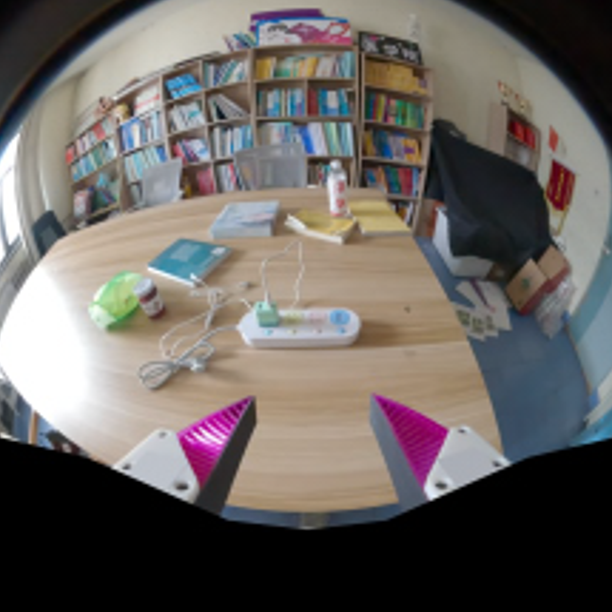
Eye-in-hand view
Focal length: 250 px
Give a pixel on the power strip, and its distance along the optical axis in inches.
(303, 325), 18 inches
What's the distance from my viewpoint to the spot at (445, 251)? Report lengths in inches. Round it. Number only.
75
